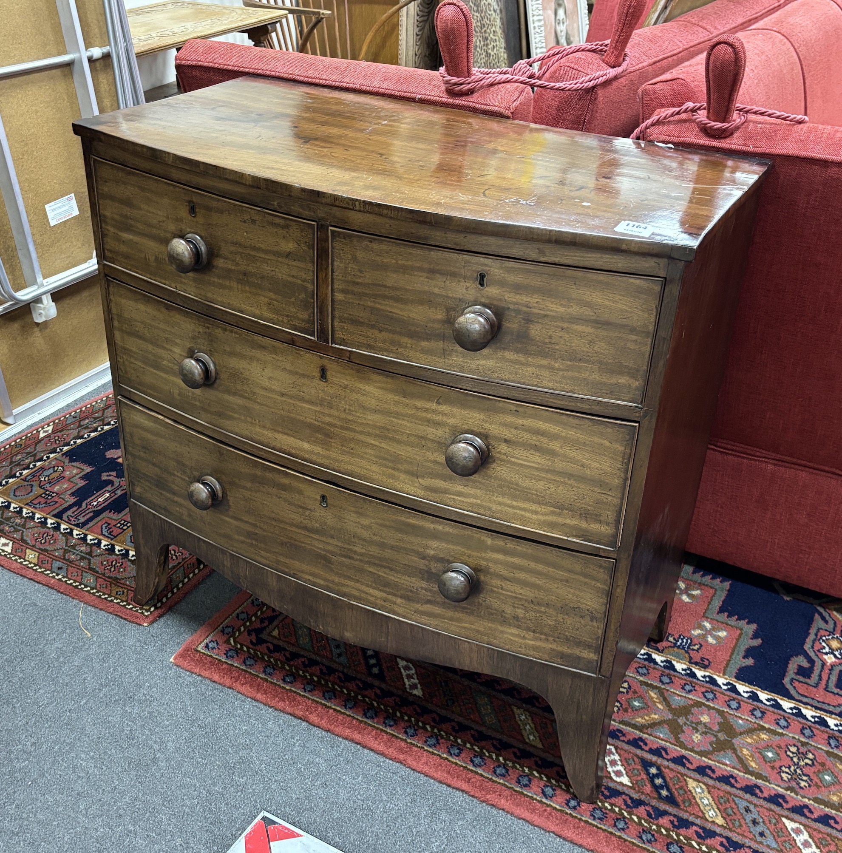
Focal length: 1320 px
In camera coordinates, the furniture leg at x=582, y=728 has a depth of 5.8 ft.
